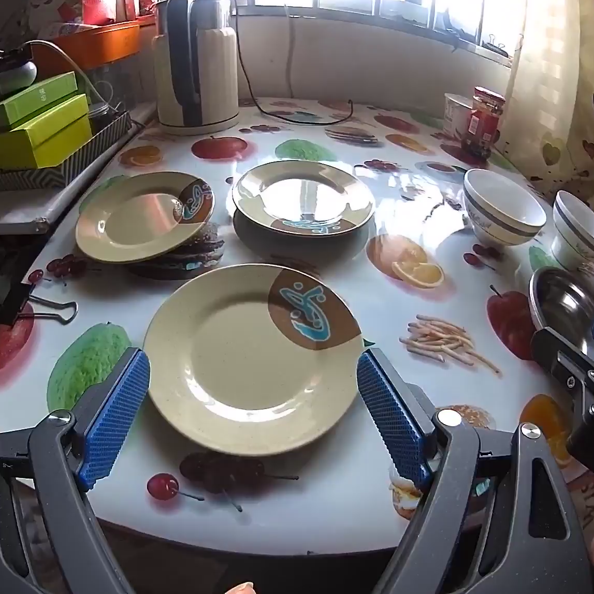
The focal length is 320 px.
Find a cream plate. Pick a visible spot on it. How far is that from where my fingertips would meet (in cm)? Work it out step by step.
Where the fingertips would meet: pixel (249, 351), depth ≈ 13.1 cm
Cream plate: pixel (285, 195), depth ≈ 33.6 cm
Ahead = object depth - fingertip depth = 33.6 - 13.1 = 20.5 cm
Right of the fingertips ≈ 3.8 cm
Down from the fingertips ≈ -11.3 cm
Straight-line distance = √(ahead² + right² + down²) = √(20.5² + 3.8² + (-11.3)²) = 23.7 cm
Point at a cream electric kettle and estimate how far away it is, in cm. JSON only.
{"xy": [193, 45], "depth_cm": 34.6}
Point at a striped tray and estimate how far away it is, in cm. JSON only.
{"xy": [55, 176], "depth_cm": 38.3}
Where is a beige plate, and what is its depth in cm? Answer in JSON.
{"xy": [254, 351], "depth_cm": 21.4}
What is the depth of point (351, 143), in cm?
46.5
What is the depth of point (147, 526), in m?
0.131
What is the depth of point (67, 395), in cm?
19.0
